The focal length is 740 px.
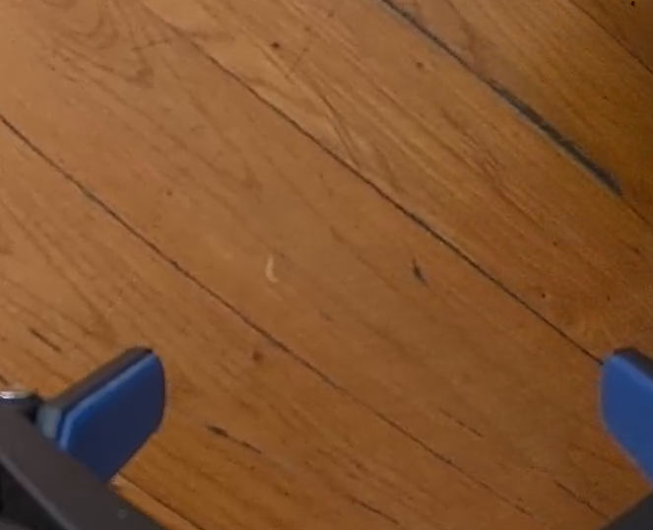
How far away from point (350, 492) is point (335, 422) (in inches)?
0.98

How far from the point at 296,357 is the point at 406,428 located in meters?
0.045

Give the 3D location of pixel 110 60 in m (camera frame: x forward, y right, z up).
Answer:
(0.238, -0.077, 0.070)

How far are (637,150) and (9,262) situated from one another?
0.834ft

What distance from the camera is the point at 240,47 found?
252 millimetres

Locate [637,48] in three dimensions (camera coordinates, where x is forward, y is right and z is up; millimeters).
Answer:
(301, 144, 98)

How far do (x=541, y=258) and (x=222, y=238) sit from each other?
4.76 inches

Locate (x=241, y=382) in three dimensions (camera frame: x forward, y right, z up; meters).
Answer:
(0.233, -0.028, -0.039)

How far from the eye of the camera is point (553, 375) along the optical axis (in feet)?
0.859

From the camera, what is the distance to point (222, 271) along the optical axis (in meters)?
0.237

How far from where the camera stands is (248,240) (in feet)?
0.793

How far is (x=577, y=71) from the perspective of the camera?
0.289m

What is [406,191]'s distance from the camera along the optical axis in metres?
0.259

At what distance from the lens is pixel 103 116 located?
235mm

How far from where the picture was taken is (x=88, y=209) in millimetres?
229

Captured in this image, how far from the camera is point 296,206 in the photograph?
24.8 centimetres

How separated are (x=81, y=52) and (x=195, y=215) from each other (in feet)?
0.234

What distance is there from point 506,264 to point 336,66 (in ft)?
0.321
